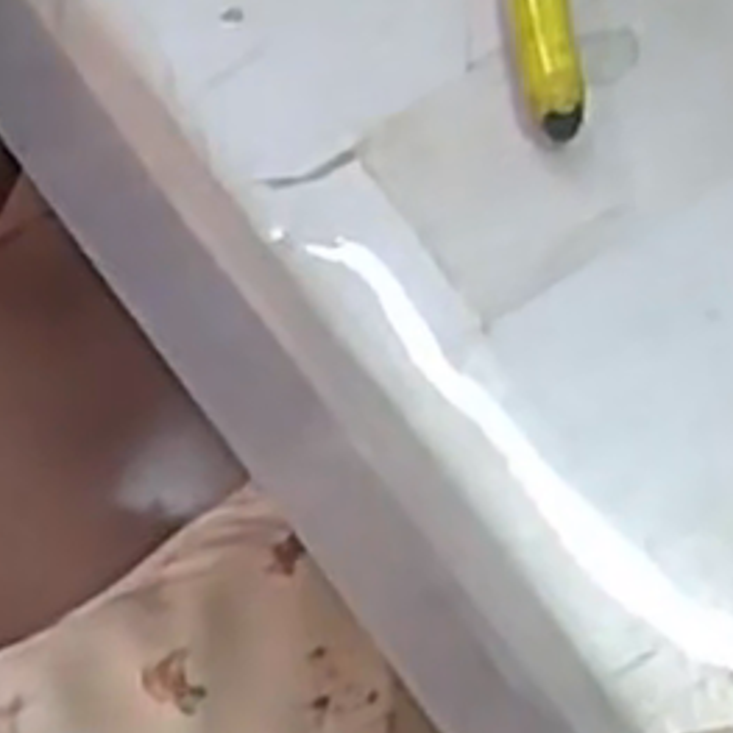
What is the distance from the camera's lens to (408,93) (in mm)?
294

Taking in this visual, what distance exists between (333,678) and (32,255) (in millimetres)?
670

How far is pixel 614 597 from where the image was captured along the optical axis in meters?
0.248

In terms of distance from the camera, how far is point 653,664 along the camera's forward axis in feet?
0.801

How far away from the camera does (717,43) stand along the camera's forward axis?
0.287 meters

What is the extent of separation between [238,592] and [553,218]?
261 mm

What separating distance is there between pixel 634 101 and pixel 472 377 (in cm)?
5.2

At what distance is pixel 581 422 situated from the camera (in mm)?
260

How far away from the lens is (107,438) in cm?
111.4

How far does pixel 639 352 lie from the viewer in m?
0.264

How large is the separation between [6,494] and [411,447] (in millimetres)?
895

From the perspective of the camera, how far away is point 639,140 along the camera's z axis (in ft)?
0.923

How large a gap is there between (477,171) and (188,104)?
0.050 metres

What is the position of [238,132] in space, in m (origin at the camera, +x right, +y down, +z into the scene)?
(-0.020, -0.036, 0.297)

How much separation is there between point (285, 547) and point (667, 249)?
0.278 meters

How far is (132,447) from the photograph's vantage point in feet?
3.634

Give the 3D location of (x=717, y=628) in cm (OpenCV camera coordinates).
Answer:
(4.5, 3.4, 24.5)

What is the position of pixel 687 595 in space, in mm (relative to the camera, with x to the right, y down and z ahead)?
(42, 30, 248)
